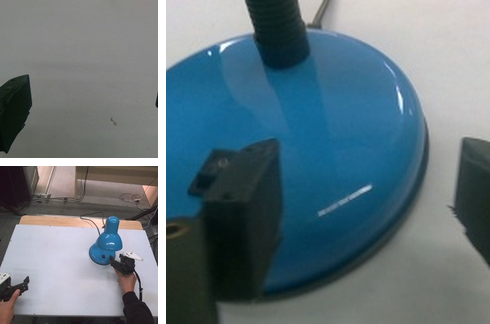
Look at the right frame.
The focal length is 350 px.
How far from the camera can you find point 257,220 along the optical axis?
0.248 ft

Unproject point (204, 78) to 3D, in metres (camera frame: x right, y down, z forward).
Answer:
(-0.058, -0.039, 0.168)

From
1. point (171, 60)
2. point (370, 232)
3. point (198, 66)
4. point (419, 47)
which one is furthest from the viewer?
point (171, 60)

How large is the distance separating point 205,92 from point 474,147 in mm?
120

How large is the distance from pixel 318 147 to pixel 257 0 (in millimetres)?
68

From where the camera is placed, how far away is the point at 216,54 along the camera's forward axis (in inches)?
7.10

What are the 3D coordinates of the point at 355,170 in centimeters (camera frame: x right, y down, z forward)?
(1.0, 0.3, 12.4)

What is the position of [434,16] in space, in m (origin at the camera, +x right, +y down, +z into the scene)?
(0.069, -0.094, 0.226)

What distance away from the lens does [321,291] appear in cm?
12.2

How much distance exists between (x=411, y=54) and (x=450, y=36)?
0.03 meters

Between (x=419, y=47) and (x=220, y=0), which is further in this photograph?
(x=220, y=0)

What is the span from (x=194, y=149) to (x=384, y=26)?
0.488 feet

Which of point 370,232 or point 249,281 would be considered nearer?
point 249,281

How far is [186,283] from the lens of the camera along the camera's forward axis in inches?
2.23

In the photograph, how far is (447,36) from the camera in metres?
0.21

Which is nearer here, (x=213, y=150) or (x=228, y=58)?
(x=213, y=150)

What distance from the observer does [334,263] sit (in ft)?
0.39

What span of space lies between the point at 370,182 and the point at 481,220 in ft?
0.14

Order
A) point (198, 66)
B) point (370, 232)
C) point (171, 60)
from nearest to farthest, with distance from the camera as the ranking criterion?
point (370, 232) < point (198, 66) < point (171, 60)

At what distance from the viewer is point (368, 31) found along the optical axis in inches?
8.83

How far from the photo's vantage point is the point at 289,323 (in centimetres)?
11.6

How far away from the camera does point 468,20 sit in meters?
0.22

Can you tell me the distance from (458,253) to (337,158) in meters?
0.06
